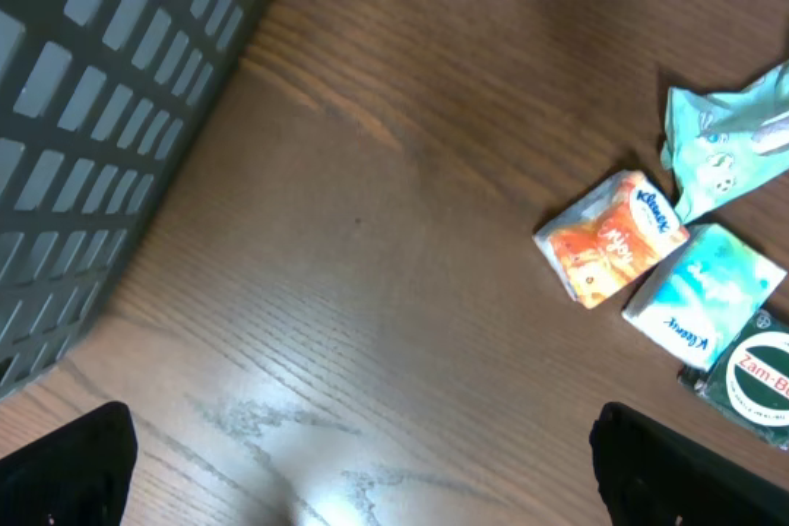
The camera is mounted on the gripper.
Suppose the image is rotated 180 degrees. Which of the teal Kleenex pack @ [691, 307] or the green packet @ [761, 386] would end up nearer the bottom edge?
the teal Kleenex pack

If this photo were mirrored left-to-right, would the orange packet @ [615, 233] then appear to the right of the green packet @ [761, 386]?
yes

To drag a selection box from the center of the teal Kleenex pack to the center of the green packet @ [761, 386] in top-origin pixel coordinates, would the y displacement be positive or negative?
positive

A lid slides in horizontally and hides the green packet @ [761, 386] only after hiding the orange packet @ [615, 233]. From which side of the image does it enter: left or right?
left

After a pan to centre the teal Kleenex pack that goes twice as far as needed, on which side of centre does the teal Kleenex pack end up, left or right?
left

